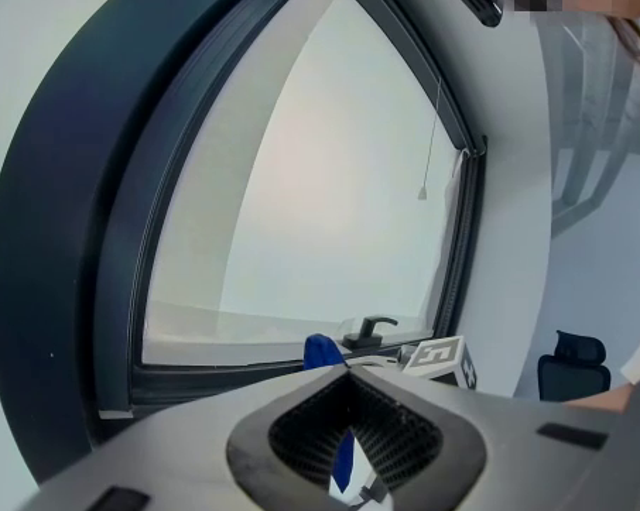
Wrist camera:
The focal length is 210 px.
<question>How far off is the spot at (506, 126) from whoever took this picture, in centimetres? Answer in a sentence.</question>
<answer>The camera is separated from the spot at (506, 126) by 57.7 centimetres.</answer>
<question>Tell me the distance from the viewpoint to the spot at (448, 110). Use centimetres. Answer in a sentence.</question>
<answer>The estimated depth of the spot at (448, 110) from the camera is 52.3 centimetres.</answer>
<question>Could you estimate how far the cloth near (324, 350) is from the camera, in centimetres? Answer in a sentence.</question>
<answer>The cloth near (324, 350) has a depth from the camera of 27.0 centimetres.</answer>
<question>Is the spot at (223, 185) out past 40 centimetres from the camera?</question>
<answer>nope</answer>
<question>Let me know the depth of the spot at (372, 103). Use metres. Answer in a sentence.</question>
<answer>Relative to the camera, the spot at (372, 103) sits at a depth of 0.393 metres.</answer>
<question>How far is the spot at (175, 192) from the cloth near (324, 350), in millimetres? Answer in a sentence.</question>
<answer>The distance from the spot at (175, 192) to the cloth near (324, 350) is 264 millimetres.</answer>
